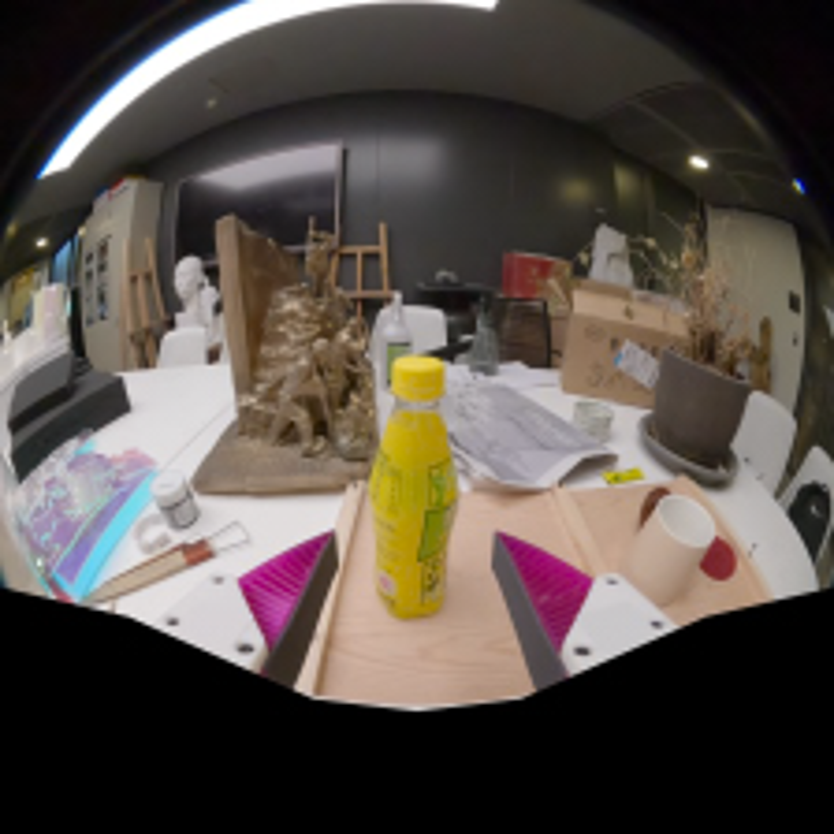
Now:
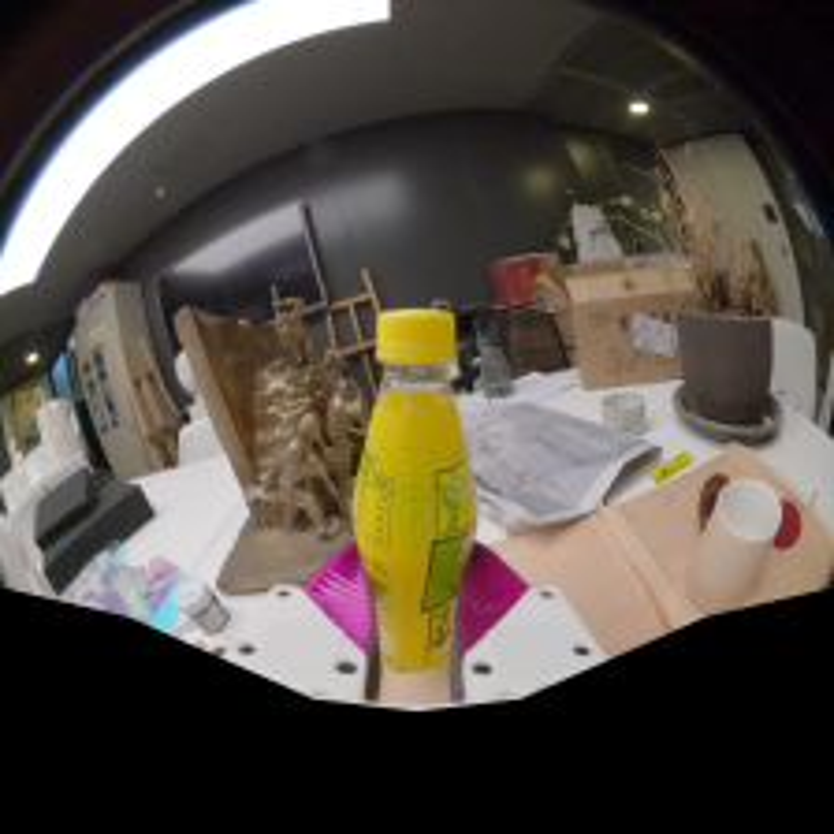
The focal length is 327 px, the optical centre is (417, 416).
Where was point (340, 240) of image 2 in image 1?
[369, 189]
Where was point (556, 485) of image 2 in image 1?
[520, 460]
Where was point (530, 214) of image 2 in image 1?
[557, 219]
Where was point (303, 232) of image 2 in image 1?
[335, 173]
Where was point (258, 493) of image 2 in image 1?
[251, 401]
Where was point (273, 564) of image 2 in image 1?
[254, 469]
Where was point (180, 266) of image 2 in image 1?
[206, 176]
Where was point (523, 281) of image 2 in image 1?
[530, 277]
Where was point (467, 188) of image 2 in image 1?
[505, 176]
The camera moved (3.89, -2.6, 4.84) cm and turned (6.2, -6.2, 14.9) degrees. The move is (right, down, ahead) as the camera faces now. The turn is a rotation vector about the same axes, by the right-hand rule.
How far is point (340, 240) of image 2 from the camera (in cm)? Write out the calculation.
Match in image 1: (369, 189)
Lens distortion: too large to triangulate
Depth by eye ≈ 210.4 cm
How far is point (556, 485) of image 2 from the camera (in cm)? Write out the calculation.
Match in image 1: (520, 460)
Lens distortion: too large to triangulate
Depth by eye ≈ 41.3 cm
